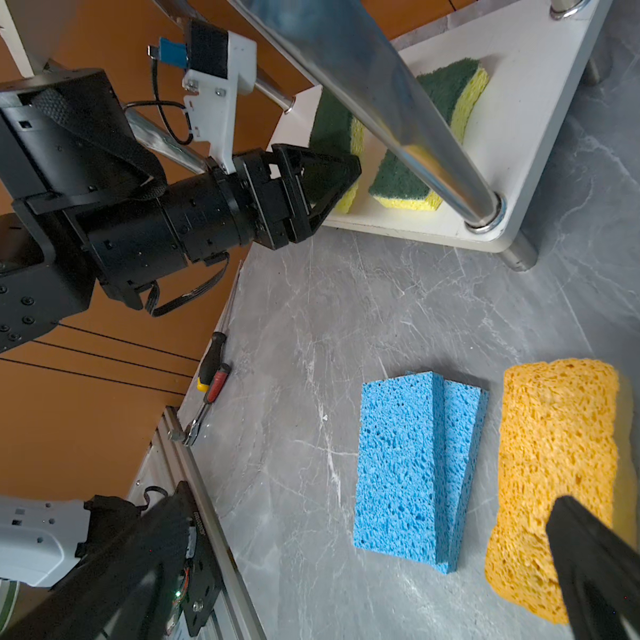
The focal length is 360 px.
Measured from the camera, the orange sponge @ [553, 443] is 0.18 m away.
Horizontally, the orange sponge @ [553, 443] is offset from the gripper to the right.
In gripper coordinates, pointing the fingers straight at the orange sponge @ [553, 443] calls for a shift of 0.09 m to the right and 0.05 m down.
